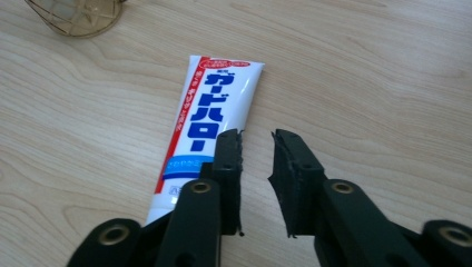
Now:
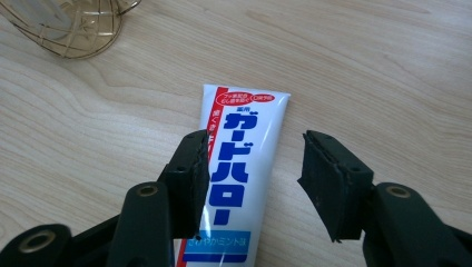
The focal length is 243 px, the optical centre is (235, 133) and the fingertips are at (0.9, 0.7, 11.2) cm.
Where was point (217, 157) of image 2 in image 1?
[197, 104]
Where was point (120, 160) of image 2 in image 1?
[113, 118]
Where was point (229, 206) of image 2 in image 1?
[205, 138]
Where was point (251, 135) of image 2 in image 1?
[227, 88]
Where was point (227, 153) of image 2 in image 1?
[205, 101]
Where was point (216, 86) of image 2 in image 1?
[200, 56]
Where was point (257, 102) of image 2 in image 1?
[235, 67]
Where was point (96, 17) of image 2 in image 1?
[99, 2]
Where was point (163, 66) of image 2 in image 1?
[155, 44]
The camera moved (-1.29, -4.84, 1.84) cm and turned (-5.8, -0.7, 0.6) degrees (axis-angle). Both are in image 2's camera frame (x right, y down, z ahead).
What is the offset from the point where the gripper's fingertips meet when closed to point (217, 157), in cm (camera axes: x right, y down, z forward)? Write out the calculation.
In image 1: (197, 104)
Lens distortion: small
Corrected for the turn = (197, 104) rotated by (5.8, 0.7, -0.6) degrees = (199, 79)
Parallax in y = 79 − 157 = -78 px
Pixels from centre = 79 − 133 = -54 px
Depth = (focal length × move down − pixels from centre × move ahead) ÷ parallax = (243 × (-4.84) − (-54) × 1.84) ÷ (-78) = (-1176.12 − (-99.36)) ÷ (-78) = -1076.76 ÷ (-78) = 13.8 cm
Right of the camera = (x − centre x) × depth ÷ focal length = (217 − 235) × 13.8 ÷ 243 = -1.0 cm
Down from the camera = (y − centre y) × depth ÷ focal length = (157 − 133) × 13.8 ÷ 243 = 1.4 cm
From the fingertips = (right, down, depth) − fingertips = (-1.0, 1.4, 13.8) − (0.9, 0.7, 11.2) = (-1.9, 0.7, 2.6) cm
Between the fingers? no
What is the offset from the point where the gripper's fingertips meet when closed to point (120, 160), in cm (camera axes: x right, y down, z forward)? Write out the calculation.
In image 1: (113, 118)
Lens distortion: small
Corrected for the turn = (113, 118) rotated by (5.8, 0.7, -0.6) degrees = (115, 95)
Parallax in y = 95 − 160 = -65 px
Pixels from centre = 95 − 133 = -38 px
Depth = (focal length × move down − pixels from centre × move ahead) ÷ parallax = (243 × (-4.84) − (-38) × 1.84) ÷ (-65) = (-1176.12 − (-69.92)) ÷ (-65) = -1106.2 ÷ (-65) = 17.0 cm
Right of the camera = (x − centre x) × depth ÷ focal length = (120 − 235) × 17.0 ÷ 243 = -8.0 cm
Down from the camera = (y − centre y) × depth ÷ focal length = (160 − 133) × 17.0 ÷ 243 = 1.9 cm
From the fingertips = (right, down, depth) − fingertips = (-8.0, 1.9, 17.0) − (0.9, 0.7, 11.2) = (-8.9, 1.2, 5.8) cm
Between the fingers? no
